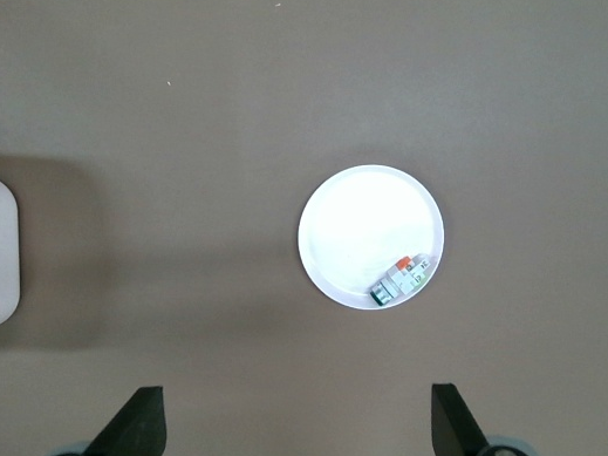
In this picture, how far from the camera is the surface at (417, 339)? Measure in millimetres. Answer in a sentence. The z-distance from the camera to the surface at (417, 339) is 600mm.
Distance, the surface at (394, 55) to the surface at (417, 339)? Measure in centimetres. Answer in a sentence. The direct distance between the surface at (394, 55) and the surface at (417, 339) works out to 36.9cm.
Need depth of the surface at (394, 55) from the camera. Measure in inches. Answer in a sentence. From the viewpoint of this photo, the surface at (394, 55) is 22.0in away.
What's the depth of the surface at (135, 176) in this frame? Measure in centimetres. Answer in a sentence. The surface at (135, 176) has a depth from the camera of 59.3cm.
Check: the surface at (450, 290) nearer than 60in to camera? yes
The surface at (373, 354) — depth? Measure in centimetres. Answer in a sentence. In camera coordinates, the surface at (373, 354) has a depth of 60.5cm.
